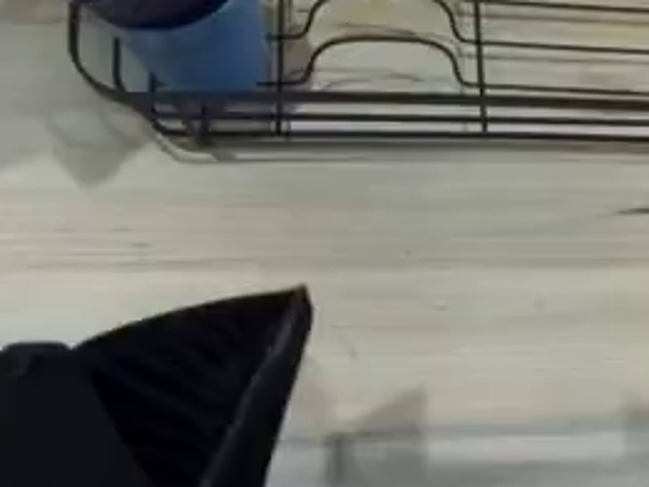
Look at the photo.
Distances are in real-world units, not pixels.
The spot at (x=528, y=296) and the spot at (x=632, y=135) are 0.11 metres apart.
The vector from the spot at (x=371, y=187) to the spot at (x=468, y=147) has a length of 0.06 metres.
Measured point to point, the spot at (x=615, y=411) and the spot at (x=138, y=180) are 0.28 metres apart.
